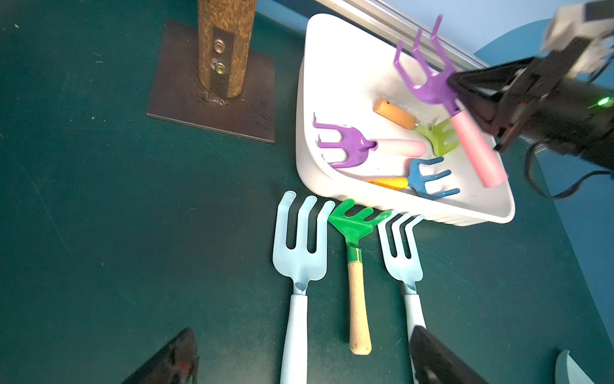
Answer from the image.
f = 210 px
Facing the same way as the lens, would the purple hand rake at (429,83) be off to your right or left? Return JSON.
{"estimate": "right"}

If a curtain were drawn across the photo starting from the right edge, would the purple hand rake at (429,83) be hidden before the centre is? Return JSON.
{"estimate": "yes"}

